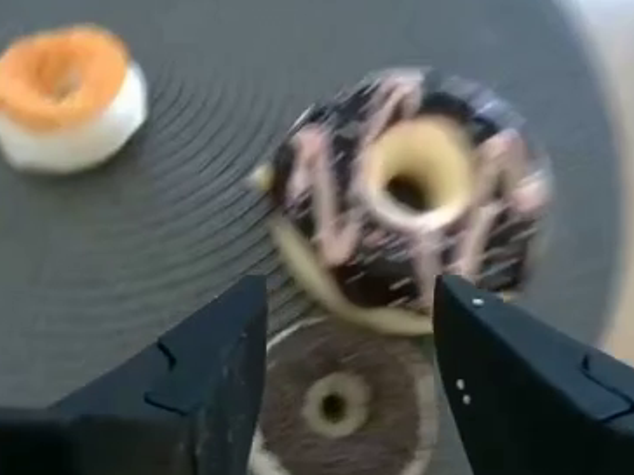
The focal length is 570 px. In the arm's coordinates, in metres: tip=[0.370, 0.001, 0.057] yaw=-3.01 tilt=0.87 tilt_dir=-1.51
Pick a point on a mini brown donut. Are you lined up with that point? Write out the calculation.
Mini brown donut: at (337, 406)
Spot straight below the gripper: (306, 372)
Error right in the image ≈ 0.009 m
Error up in the image ≈ -0.008 m
Image right, in the arm's axes = (cos(yaw), sin(yaw)) = (cos(-3.01), sin(-3.01)) = (-0.991, -0.131)
Image up, in the arm's axes = (-sin(yaw), cos(yaw)) = (0.131, -0.991)
Move = error right · image right + error up · image up = 0.009 · (-0.991, -0.131) + (-0.008) · (0.131, -0.991) = (-0.010, 0.007) m
Goal = tip + move = (0.370, 0.001) + (-0.010, 0.007) = (0.360, 0.008) m
Length of the move = √((-0.010)² + 0.007²) = 0.012 m
Lined up (within 0.02 m)? 0.012 < 0.02, so yes
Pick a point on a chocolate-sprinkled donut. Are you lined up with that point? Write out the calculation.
Chocolate-sprinkled donut: at (408, 211)
Spot straight below the gripper: (306, 372)
Error right in the image ≈ 0.027 m
Error up in the image ≈ 0.038 m
Image right, in the arm's axes = (cos(yaw), sin(yaw)) = (cos(-3.01), sin(-3.01)) = (-0.991, -0.131)
Image up, in the arm's axes = (-sin(yaw), cos(yaw)) = (0.131, -0.991)
Move = error right · image right + error up · image up = 0.027 · (-0.991, -0.131) + 0.038 · (0.131, -0.991) = (-0.022, -0.041) m
Goal = tip + move = (0.370, 0.001) + (-0.022, -0.041) = (0.348, -0.040) m
Length of the move = √((-0.022)² + (-0.041)²) = 0.047 m
Lined up (within 0.02 m)? 0.047 ≥ 0.02, so no
